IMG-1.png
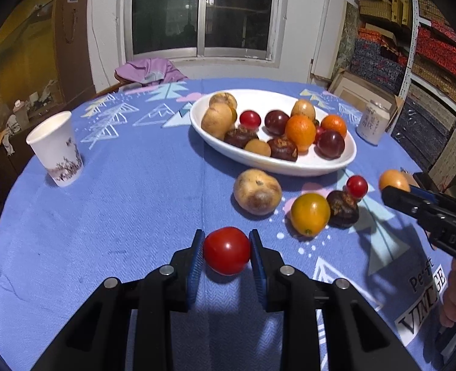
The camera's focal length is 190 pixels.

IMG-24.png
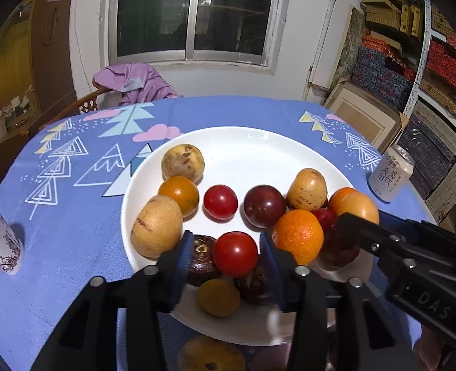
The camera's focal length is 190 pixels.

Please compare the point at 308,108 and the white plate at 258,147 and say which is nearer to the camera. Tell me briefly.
Pretty sure it's the white plate at 258,147.
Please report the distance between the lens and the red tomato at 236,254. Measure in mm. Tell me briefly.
The depth is 105mm.
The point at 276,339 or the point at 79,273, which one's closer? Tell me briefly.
the point at 276,339
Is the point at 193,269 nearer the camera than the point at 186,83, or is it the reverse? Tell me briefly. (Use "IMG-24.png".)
The closer one is the point at 193,269.
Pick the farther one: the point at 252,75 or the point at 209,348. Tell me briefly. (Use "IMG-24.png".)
My answer is the point at 252,75.
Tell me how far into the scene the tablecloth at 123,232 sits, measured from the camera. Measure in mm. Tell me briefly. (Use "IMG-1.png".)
The camera is 147mm from the tablecloth at 123,232.
